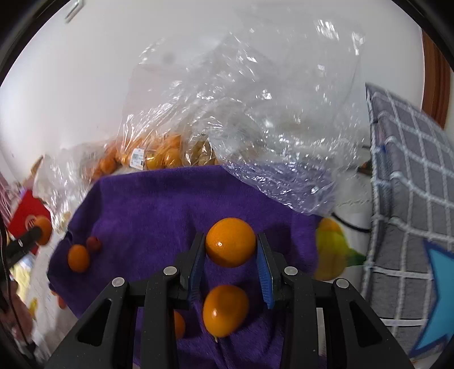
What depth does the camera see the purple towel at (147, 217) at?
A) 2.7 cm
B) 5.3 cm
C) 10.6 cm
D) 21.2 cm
D
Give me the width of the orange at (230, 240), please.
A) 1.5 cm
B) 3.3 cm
B
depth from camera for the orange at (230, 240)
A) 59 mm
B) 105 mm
B
